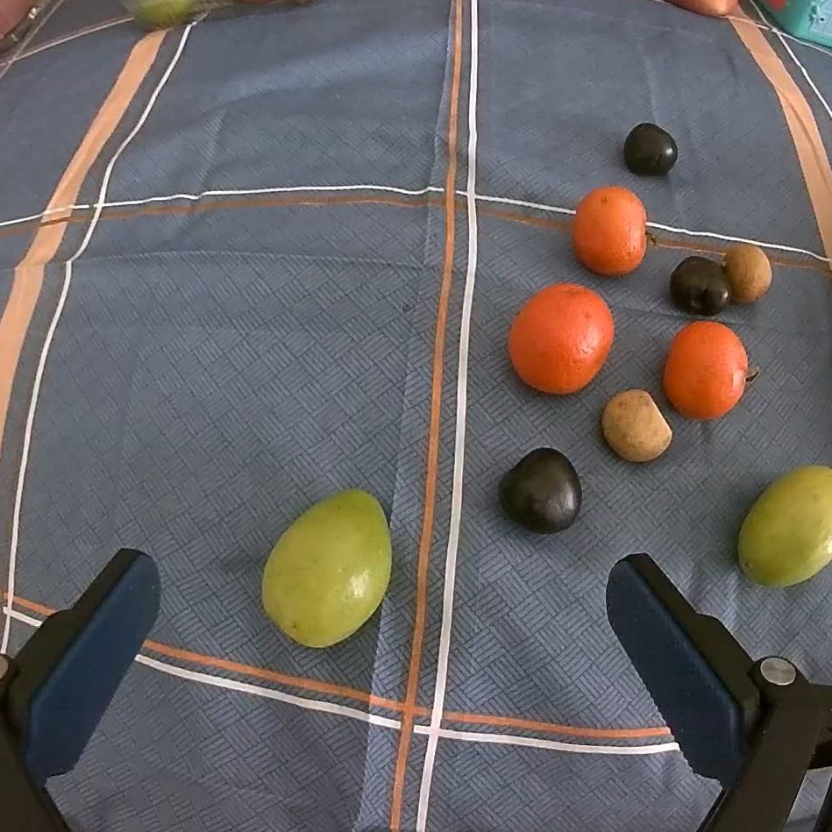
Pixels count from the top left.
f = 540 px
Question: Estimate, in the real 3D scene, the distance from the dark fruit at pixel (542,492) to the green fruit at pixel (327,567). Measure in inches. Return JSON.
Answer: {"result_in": 2.8}

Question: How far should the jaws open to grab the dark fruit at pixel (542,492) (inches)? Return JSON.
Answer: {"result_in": 1.0}

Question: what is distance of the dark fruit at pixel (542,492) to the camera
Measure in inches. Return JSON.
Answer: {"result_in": 6.4}

